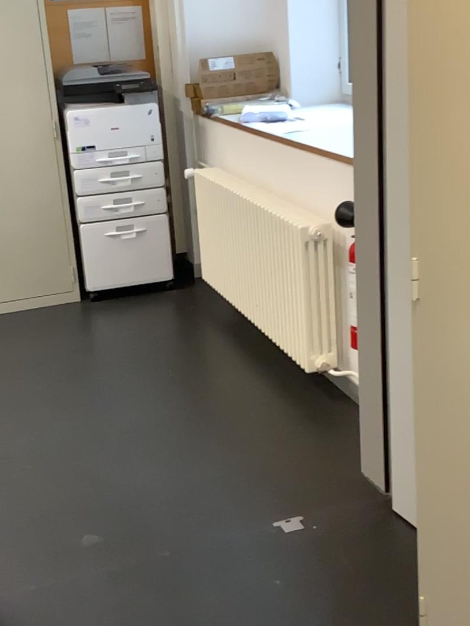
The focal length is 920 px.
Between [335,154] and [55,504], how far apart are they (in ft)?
5.86

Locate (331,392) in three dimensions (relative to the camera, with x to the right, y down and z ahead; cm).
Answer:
(39, 32, 370)

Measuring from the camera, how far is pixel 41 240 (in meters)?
4.91

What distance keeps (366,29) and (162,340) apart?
7.19ft

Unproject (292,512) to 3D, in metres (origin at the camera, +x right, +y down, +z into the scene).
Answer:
(0.18, 0.61, 2.86)

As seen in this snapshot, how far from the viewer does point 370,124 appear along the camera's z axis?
2596 millimetres

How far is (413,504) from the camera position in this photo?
2116 millimetres

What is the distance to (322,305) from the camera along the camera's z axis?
11.3 ft

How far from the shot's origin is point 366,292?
2.77m

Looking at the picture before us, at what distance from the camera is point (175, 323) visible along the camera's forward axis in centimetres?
457

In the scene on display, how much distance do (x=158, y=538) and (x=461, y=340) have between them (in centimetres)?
136

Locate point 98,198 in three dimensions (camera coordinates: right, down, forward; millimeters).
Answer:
(-728, -613, 4845)

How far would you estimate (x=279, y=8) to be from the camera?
15.8ft

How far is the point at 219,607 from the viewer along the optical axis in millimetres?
2434

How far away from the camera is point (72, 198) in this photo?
4800 millimetres
